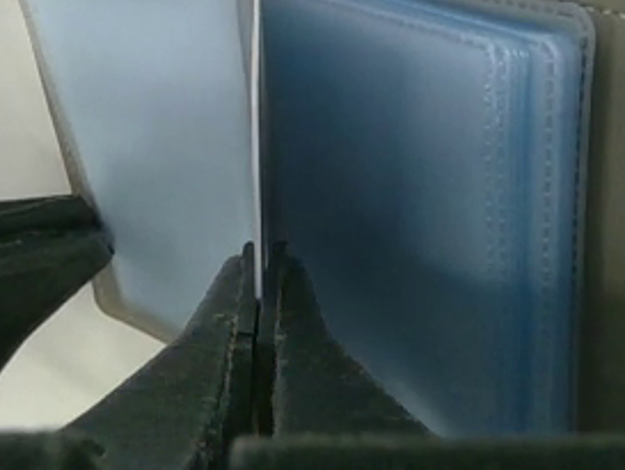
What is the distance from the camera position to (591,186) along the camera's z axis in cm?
11.6

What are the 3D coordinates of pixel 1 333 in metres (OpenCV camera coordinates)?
(-0.072, 0.022, 0.209)

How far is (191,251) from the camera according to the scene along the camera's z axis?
7.58 inches

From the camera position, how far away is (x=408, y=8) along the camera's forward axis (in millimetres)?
118

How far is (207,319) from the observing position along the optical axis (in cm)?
11.4

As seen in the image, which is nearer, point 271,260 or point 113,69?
point 271,260

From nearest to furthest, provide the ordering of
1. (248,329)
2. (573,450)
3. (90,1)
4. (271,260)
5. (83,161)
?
(573,450)
(248,329)
(271,260)
(90,1)
(83,161)

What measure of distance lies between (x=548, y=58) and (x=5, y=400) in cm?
27.0

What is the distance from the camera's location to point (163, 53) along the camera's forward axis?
16.8cm

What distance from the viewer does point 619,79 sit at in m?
0.108

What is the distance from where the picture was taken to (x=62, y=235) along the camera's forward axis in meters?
0.211

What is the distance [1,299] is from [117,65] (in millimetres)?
61

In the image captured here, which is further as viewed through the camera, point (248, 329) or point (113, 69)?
point (113, 69)

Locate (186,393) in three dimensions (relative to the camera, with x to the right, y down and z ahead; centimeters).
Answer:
(-1.3, 1.6, 9.1)

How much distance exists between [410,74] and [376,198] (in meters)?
0.023

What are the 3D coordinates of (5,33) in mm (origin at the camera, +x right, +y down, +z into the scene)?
(-79, -52, 227)

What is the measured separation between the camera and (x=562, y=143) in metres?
0.111

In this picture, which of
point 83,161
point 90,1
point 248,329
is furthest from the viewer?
point 83,161

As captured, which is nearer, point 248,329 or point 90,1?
point 248,329

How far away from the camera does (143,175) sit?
19.3cm

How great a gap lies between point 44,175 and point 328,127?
12.8cm

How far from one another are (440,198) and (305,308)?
25 millimetres
